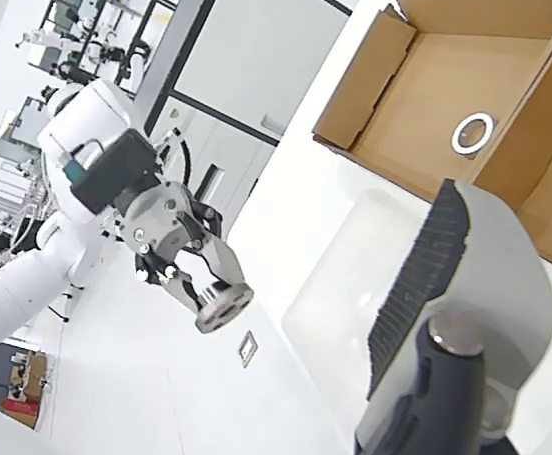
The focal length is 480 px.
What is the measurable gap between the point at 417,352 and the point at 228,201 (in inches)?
46.78

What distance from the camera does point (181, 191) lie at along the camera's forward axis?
1.406ft

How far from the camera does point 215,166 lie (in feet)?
3.930

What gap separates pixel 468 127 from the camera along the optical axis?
1.898 feet

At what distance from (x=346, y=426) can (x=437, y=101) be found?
0.420 meters

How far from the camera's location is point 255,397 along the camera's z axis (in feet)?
7.710

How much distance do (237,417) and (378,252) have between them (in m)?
2.030

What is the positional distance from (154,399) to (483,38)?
10.405ft

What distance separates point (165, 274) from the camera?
41.5 cm

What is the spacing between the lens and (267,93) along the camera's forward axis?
46.58 inches

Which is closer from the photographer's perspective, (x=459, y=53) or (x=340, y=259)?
(x=340, y=259)

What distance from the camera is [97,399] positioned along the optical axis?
12.932 ft

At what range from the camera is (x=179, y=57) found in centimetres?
103.4

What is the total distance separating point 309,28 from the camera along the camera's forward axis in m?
1.169

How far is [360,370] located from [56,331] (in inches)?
225.76

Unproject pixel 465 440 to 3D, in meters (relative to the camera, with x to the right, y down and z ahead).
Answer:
(0.025, 0.029, 0.069)

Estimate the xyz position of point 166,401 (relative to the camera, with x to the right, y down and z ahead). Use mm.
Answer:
(-748, 1141, 3092)

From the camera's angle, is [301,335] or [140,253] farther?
[301,335]

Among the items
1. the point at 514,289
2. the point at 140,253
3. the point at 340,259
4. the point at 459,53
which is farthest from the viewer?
the point at 459,53

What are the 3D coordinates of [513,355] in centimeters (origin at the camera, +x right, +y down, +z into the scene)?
(3.8, 2.1, 8.4)

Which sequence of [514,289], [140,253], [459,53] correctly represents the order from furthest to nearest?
[459,53] > [140,253] > [514,289]

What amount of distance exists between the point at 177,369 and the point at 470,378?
3.322 m
